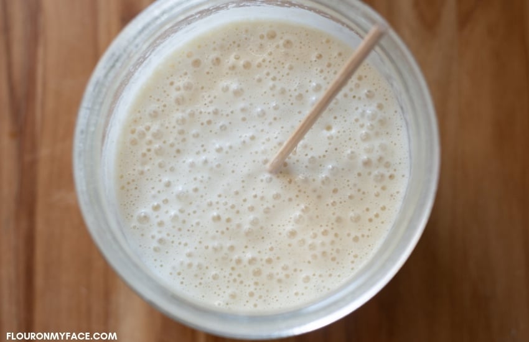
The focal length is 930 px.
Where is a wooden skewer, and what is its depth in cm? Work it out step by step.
Position in the image: (327, 96)
Edges: (269, 171), (382, 25)
Size in the image = sqrt((382 - 269)**2 + (171 - 25)**2) = 185 px
Actual size ~ 4.4 cm
Distance = focal length * actual size / size in the image = 930 * 4.4 / 185 = 22.1 cm
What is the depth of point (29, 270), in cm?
26.0
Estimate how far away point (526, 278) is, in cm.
25.7
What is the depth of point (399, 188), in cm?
24.5
